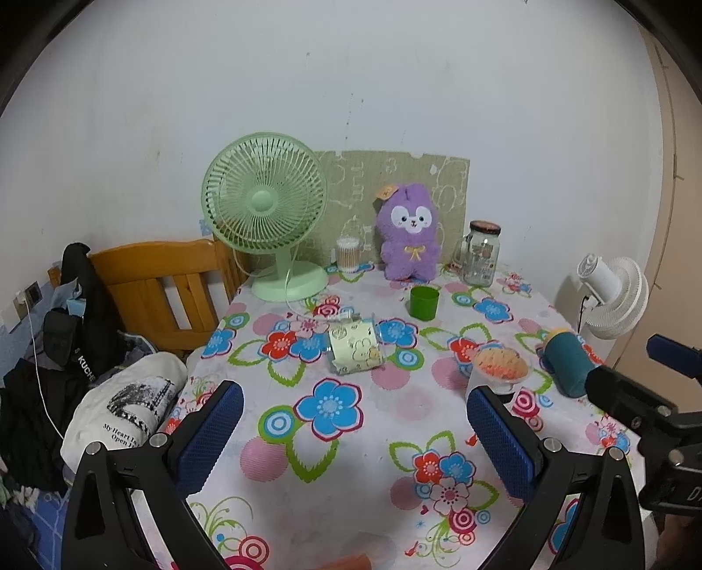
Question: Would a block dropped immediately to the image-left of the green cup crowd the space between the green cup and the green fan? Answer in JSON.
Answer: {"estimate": "yes"}

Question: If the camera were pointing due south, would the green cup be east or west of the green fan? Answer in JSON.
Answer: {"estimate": "west"}

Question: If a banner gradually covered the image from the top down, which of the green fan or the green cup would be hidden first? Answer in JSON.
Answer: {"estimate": "the green fan"}

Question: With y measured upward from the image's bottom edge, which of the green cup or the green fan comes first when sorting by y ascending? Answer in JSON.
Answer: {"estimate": "the green cup"}

